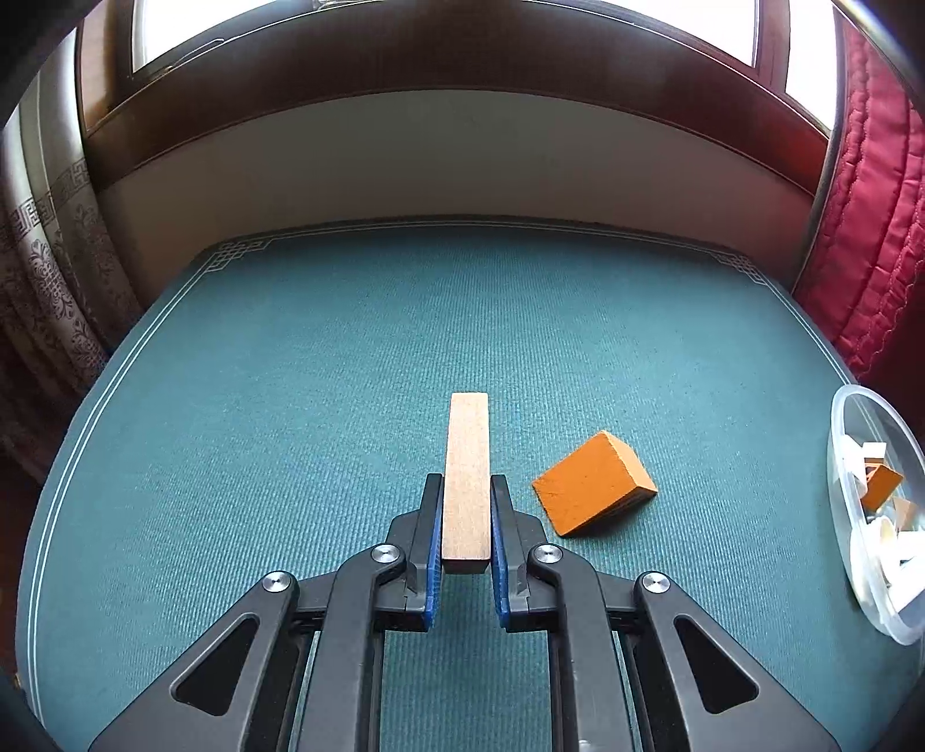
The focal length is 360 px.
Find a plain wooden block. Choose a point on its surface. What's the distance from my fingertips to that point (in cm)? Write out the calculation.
Where the fingertips would meet: at (462, 484), depth ≈ 13.1 cm
Plain wooden block: at (467, 491), depth ≈ 10.1 cm
Forward = object depth − fingertip depth = 10.1 − 13.1 = -3.0 cm
Right of the fingertips ≈ 0.1 cm
Down from the fingertips ≈ -0.6 cm
Distance = √(forward² + right² + down²) = √((-3.0)² + 0.1² + (-0.6)²) = 3.1 cm
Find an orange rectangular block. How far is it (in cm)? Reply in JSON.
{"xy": [602, 479], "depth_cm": 13.4}
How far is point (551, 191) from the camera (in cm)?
35.1
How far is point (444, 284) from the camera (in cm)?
26.8
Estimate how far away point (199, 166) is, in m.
0.279
